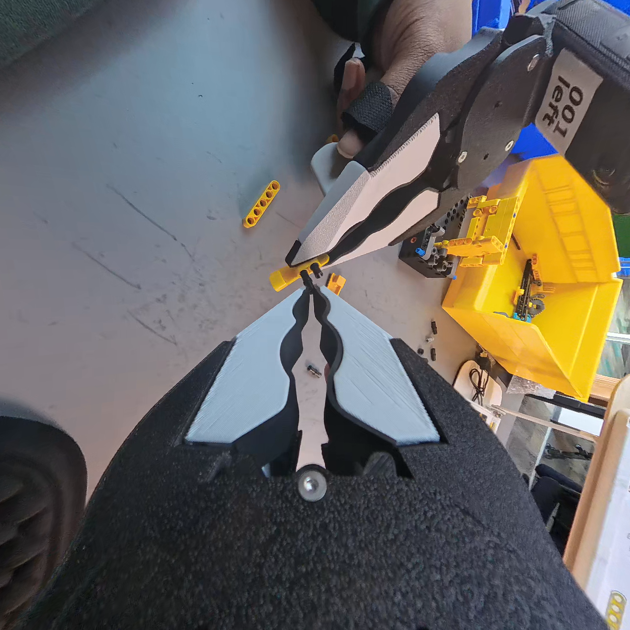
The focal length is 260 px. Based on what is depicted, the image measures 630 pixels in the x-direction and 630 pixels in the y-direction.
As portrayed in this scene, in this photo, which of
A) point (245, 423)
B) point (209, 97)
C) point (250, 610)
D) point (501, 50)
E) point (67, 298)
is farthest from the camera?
point (209, 97)

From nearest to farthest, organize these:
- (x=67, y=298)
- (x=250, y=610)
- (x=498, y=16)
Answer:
(x=250, y=610) < (x=67, y=298) < (x=498, y=16)

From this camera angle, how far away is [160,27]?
0.150 meters

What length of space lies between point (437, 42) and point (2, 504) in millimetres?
310

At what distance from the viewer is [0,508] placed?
0.409 feet

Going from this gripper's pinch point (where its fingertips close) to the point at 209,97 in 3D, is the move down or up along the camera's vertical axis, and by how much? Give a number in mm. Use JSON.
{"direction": "up", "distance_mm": 123}

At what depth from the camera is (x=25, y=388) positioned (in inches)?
5.44

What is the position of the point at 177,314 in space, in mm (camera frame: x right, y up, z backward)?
(-90, 0, -173)

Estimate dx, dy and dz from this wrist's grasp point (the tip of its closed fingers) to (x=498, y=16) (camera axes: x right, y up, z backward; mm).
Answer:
(167, 257, -87)

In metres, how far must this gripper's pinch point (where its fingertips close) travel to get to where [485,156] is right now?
0.130

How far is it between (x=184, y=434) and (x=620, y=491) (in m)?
0.385

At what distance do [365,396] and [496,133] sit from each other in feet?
0.547

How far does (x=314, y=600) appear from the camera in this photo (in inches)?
1.52

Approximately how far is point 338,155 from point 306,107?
0.275 feet

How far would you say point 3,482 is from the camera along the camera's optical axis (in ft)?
0.408

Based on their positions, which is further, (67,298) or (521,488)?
(67,298)

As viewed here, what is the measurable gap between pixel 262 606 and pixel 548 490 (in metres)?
2.551

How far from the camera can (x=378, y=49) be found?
0.167 m

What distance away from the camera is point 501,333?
30.7 cm

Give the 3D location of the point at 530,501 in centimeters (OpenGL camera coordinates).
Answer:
(4.3, -3.7, -5.3)

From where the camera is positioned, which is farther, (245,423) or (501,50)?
(501,50)

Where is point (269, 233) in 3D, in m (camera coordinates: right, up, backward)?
(-0.035, 0.062, -0.201)

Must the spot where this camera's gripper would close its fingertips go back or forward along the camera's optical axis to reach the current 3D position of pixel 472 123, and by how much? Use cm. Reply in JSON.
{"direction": "back", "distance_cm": 2.2}

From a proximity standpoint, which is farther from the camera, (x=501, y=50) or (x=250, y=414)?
(x=501, y=50)

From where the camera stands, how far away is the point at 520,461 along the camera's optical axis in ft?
8.526

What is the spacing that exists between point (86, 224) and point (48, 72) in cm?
7.1

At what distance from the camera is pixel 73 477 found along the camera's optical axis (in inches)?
5.76
